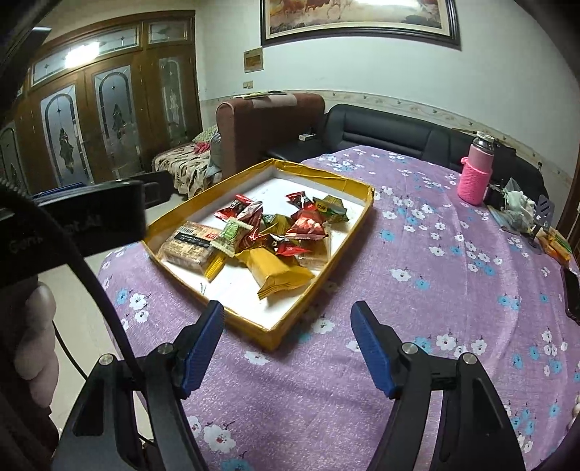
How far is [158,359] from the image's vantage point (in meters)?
0.07

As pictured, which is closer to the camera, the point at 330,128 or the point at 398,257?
the point at 398,257

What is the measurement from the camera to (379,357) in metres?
0.07

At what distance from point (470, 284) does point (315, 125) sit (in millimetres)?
1739

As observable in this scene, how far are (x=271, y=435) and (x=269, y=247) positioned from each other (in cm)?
18.6

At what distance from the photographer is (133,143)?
2094 millimetres

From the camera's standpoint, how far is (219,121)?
3.956 ft

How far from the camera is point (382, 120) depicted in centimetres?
128.9

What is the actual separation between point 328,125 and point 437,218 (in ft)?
4.81

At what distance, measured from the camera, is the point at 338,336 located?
0.635 ft

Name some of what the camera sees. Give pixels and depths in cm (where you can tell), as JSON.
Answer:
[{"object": "dark phone", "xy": [573, 290]}, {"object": "pink bottle", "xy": [475, 174]}, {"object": "clear-wrapped biscuit pack", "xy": [190, 246]}, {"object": "shallow yellow-rimmed box", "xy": [319, 281], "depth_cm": 21.0}, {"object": "green-and-white candy", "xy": [232, 236], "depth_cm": 26.2}, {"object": "gold packet", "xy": [279, 272], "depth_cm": 21.7}]

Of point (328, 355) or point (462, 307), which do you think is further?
point (462, 307)

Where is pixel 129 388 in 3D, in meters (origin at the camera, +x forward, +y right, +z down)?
(0.057, -0.062, 0.056)

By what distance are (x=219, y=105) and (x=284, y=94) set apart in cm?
49.0

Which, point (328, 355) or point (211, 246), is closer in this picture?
point (328, 355)

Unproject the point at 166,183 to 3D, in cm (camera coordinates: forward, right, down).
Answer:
(10.7, -6.7, -3.4)

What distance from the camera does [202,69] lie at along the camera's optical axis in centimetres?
222.3

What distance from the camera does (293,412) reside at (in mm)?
137
